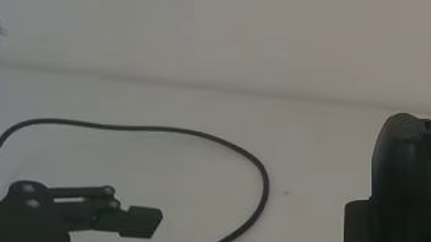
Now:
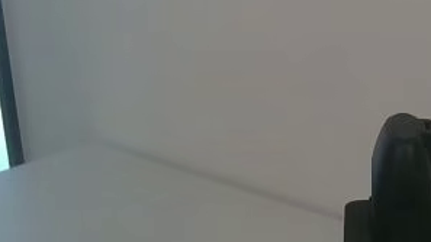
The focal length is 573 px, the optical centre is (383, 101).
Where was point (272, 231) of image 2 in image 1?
[128, 102]
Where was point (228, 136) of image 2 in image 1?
[63, 18]
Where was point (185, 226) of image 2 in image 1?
[29, 110]
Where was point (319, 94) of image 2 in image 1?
out of view
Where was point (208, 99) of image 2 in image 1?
out of view
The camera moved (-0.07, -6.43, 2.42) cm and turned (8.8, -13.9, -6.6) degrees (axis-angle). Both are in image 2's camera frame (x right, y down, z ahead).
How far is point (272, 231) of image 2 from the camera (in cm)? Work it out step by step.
In image 1: (128, 102)
Lens distortion: small
Without the rotation = (128, 102) rotated by (-8.8, 13.9, 6.6) degrees = (276, 168)
Parallax in y = 168 - 231 = -63 px
Pixels from centre = 168 - 101 = 67 px
Depth = (focal length * move down - pixels from centre * move ahead) / parallax = (573 * (-6.43) - 67 * 2.42) / (-63) = (-3684.39 - 162.14) / (-63) = -3846.53 / (-63) = 61.1 cm
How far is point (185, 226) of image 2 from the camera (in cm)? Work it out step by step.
In image 1: (29, 110)
Lens distortion: small
Without the rotation = (29, 110) rotated by (-8.8, 13.9, 6.6) degrees = (193, 164)
Parallax in y = 164 - 226 = -62 px
Pixels from centre = 164 - 101 = 63 px
Depth = (focal length * move down - pixels from centre * move ahead) / parallax = (573 * (-6.43) - 63 * 2.42) / (-62) = (-3684.39 - 152.46) / (-62) = -3836.85 / (-62) = 61.9 cm
